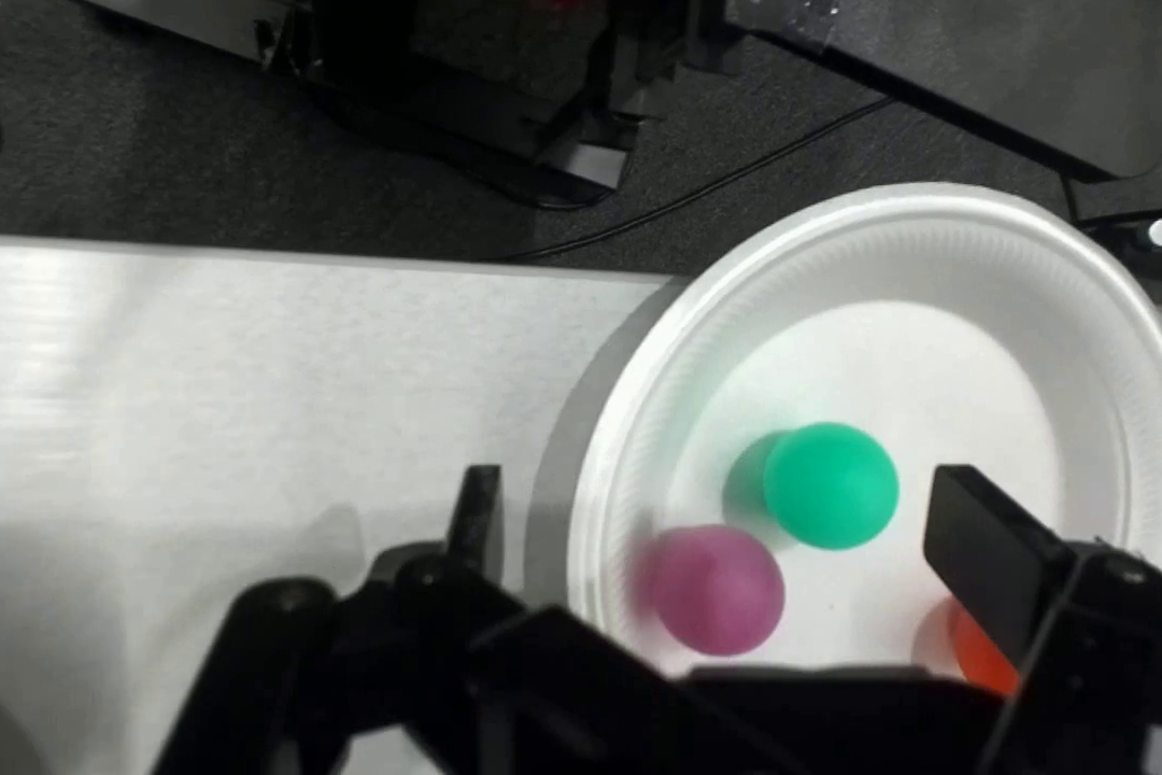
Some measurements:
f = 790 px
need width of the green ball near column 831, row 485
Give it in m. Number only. 0.040
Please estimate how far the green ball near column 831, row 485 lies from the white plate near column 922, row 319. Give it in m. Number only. 0.074
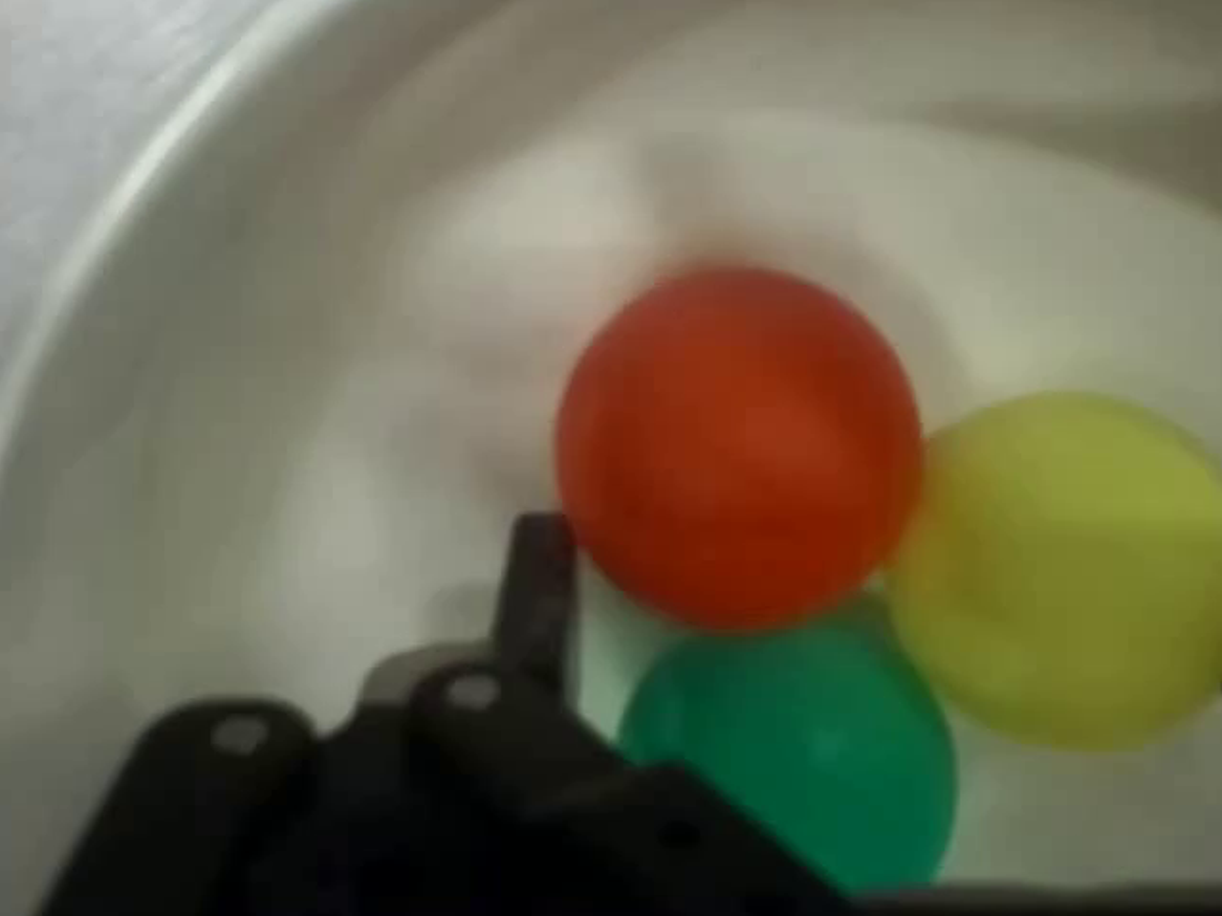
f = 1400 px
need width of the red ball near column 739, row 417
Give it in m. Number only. 0.041
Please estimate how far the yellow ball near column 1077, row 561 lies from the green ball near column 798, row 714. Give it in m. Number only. 0.036
